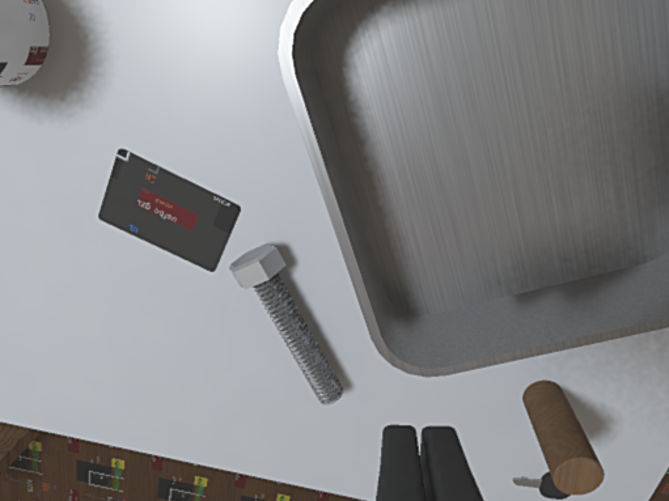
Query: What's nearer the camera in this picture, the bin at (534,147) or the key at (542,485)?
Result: the bin
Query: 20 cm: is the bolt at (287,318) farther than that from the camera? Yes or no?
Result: yes
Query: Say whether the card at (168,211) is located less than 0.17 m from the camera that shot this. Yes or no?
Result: no
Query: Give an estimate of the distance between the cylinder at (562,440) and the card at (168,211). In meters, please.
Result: 0.292 m
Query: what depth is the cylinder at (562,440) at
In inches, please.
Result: 12.2 in
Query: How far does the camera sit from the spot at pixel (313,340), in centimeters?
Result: 35.7 cm
